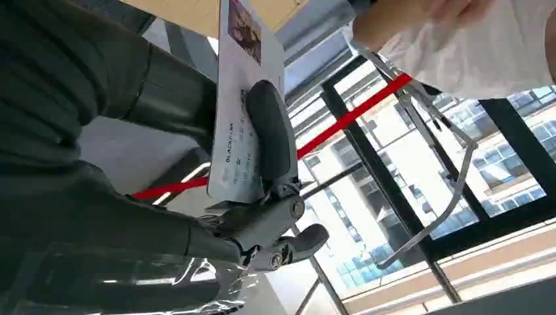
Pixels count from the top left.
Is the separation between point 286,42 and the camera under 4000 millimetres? Yes
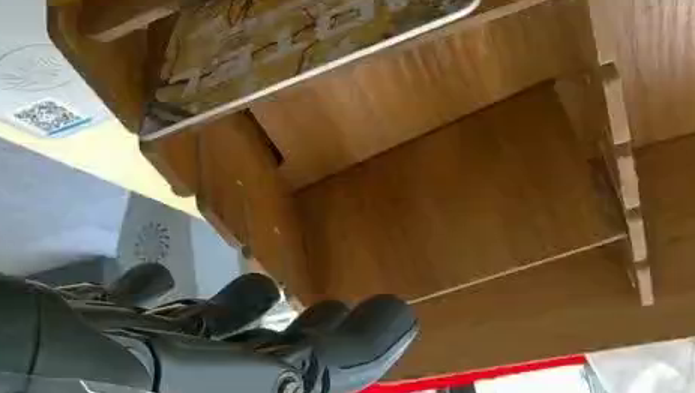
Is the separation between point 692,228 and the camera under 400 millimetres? Yes
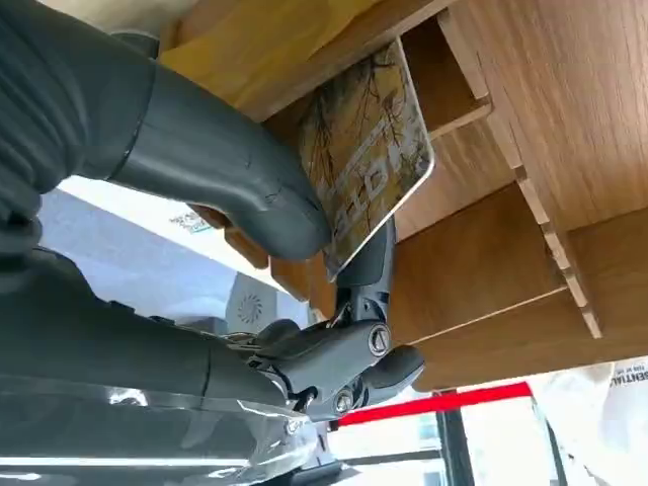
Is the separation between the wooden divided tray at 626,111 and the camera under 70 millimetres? No
